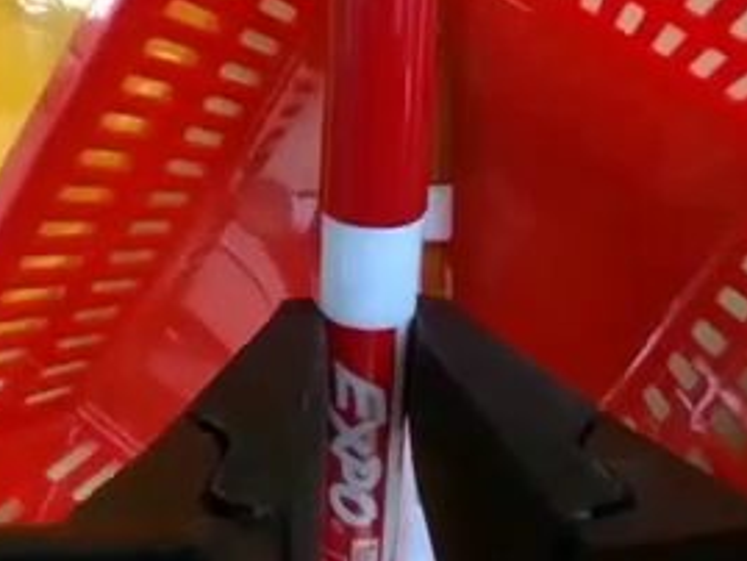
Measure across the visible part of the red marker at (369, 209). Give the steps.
Actual size: about 1.0 cm
Edges: (323, 207), (423, 212)
Size in the image = sqrt((423 - 323)^2 + (212 - 207)^2) = 100 px
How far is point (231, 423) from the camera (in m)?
0.072
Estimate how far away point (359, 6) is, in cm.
8.6
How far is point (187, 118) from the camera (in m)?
0.162
